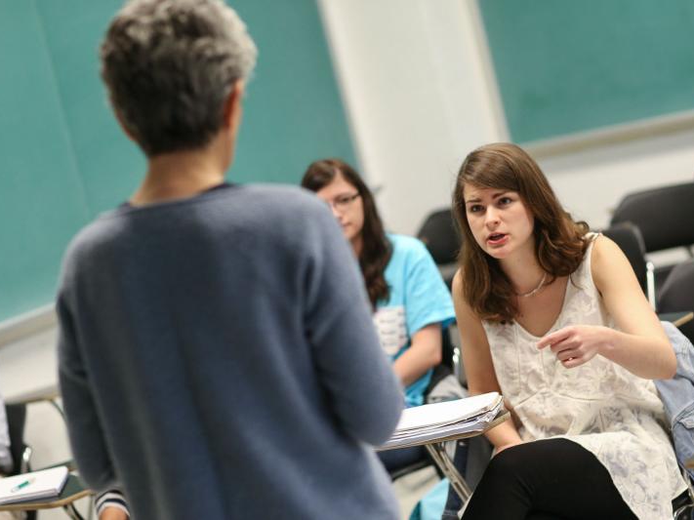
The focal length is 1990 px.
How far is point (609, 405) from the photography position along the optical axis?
15.7ft

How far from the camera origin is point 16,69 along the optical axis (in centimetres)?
818

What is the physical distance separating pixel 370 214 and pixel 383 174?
680 cm

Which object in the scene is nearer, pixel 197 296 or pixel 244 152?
pixel 197 296

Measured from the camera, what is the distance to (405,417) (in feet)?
14.1

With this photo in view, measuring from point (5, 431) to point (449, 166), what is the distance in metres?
6.27

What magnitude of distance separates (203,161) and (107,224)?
144 mm

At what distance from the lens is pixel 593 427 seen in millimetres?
4815

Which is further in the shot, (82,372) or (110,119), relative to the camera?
(110,119)

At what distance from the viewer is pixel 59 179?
333 inches

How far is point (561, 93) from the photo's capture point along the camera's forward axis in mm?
12434

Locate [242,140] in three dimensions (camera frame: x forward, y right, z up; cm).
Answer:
(1093, -57, 65)

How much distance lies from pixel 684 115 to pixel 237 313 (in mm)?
9454

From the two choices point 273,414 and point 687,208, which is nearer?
point 273,414

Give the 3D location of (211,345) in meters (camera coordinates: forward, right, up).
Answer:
(2.50, -0.17, -0.11)

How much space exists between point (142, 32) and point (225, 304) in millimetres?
352

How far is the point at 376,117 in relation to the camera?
44.1 feet

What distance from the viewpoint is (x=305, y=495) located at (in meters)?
2.55

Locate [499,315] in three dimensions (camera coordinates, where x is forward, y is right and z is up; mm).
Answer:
(4966, 379, -139)

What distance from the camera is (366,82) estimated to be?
13.4m

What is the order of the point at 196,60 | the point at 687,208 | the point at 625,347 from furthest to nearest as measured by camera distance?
the point at 687,208, the point at 625,347, the point at 196,60

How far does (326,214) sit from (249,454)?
1.04 ft

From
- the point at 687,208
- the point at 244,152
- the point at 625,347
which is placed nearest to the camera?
the point at 625,347
